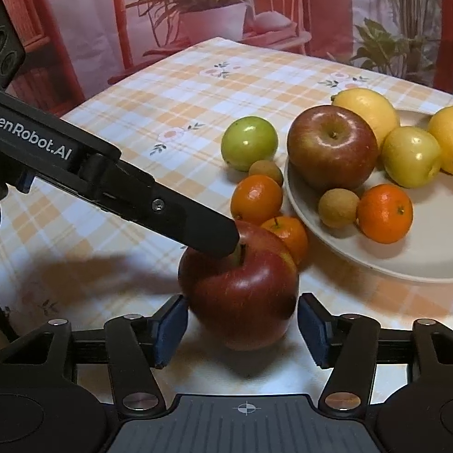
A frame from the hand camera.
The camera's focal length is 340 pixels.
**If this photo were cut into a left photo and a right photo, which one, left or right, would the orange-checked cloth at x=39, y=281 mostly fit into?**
left

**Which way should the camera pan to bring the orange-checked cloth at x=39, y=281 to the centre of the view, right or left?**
left

